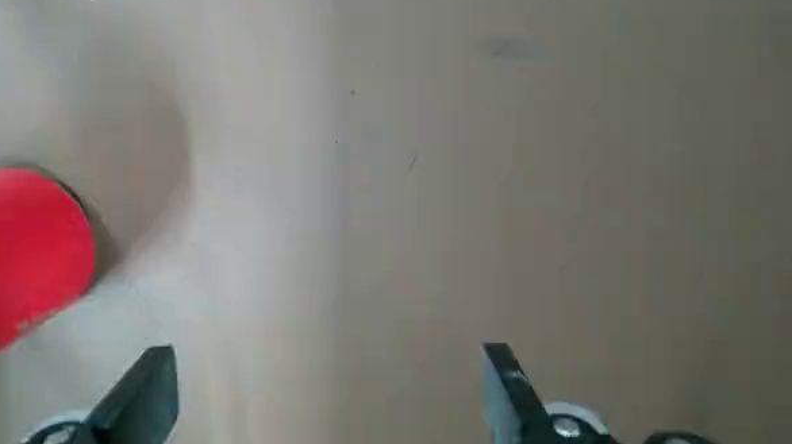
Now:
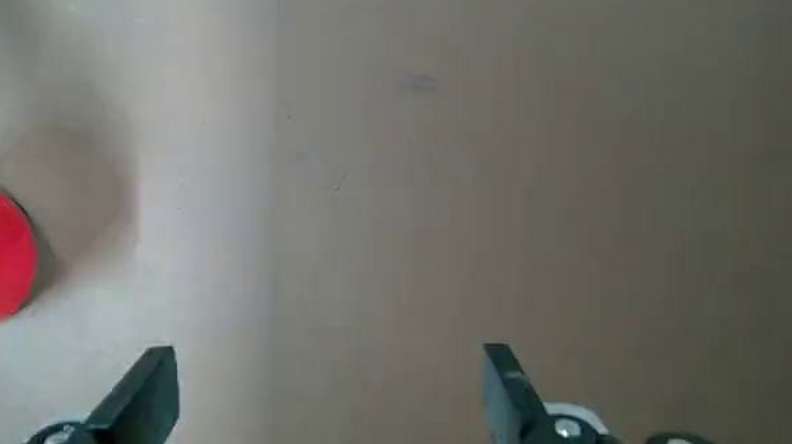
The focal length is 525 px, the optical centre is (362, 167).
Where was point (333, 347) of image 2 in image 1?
[404, 334]
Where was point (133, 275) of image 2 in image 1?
[193, 261]
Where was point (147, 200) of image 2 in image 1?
[203, 184]
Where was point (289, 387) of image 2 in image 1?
[359, 372]
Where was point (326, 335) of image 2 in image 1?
[397, 322]
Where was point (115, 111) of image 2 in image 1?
[162, 89]
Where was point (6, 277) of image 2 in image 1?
[66, 269]
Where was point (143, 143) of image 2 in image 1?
[195, 124]
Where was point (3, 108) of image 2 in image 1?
[42, 87]
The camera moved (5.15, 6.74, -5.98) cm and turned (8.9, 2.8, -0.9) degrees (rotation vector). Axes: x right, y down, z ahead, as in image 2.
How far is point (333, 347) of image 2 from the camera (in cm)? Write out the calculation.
Match in image 1: (404, 334)
Lens distortion: small
With the camera's turn undone = (404, 334) rotated by (-8.9, -2.8, 0.9) degrees = (377, 429)
Disparity in y = 429 − 347 = 82 px
Pixels from centre = 429 − 167 = 262 px
Depth = (focal length × move down − pixels from centre × move ahead) / disparity = (525 × 6.74 − 262 × (-5.98)) / 82 = (3538.5 − (-1566.76)) / 82 = 5105.26 / 82 = 62.3 cm
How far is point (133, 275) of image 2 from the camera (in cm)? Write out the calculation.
Match in image 1: (193, 261)
Lens distortion: small
With the camera's turn undone = (193, 261) rotated by (-8.9, -2.8, 0.9) degrees = (154, 348)
Disparity in y = 348 − 275 = 73 px
Pixels from centre = 348 − 167 = 181 px
Depth = (focal length × move down − pixels from centre × move ahead) / disparity = (525 × 6.74 − 181 × (-5.98)) / 73 = (3538.5 − (-1082.38)) / 73 = 4620.88 / 73 = 63.3 cm
